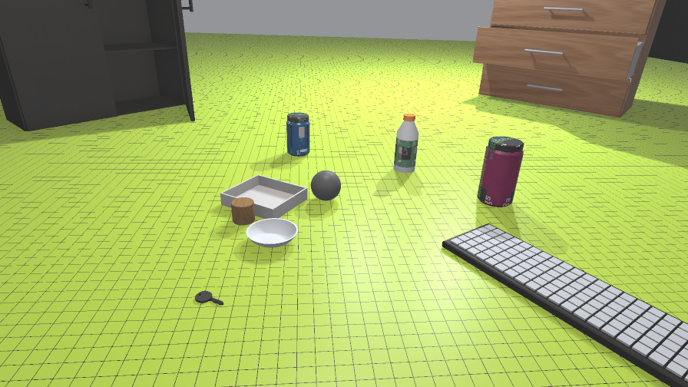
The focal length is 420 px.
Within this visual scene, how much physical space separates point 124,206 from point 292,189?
347 millimetres

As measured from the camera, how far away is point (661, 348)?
529mm

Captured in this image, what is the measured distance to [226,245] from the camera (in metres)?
0.74

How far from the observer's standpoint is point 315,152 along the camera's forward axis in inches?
47.52

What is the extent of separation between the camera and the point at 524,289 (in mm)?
635

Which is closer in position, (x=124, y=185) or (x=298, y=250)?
(x=298, y=250)

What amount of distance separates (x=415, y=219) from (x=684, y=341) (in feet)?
1.48

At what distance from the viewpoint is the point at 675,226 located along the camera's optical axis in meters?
0.87

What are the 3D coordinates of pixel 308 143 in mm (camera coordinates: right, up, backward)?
(-100, 141, -1167)

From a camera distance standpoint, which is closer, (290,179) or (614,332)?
(614,332)

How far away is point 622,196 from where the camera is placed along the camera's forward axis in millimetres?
996

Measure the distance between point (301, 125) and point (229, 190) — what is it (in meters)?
0.32

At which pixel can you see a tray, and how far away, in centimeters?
(267, 196), 92.3 centimeters

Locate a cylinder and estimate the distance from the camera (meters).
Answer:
(243, 211), 0.795 meters

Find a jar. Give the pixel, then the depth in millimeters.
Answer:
(298, 134), 1138 millimeters

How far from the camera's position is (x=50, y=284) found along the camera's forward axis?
626mm

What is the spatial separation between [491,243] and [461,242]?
0.170ft

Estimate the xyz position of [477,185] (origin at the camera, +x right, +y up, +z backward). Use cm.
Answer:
(33.1, 2.0, -102.8)

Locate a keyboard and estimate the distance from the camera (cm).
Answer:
[581, 302], 60.6 cm

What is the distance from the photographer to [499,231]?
787mm

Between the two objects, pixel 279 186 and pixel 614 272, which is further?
pixel 279 186
